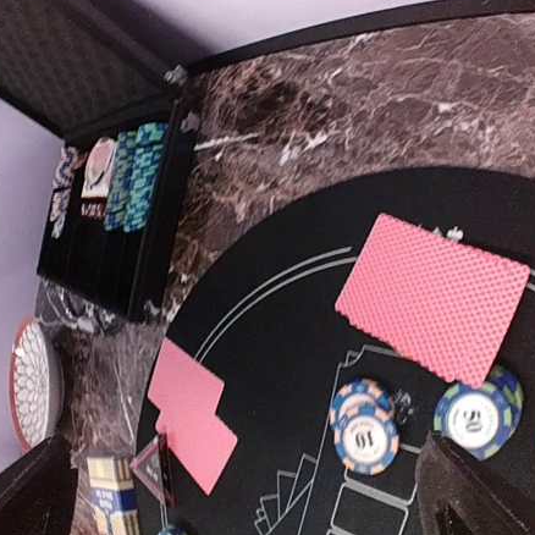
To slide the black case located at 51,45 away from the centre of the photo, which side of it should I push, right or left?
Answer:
Right
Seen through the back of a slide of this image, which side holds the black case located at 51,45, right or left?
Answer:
Right
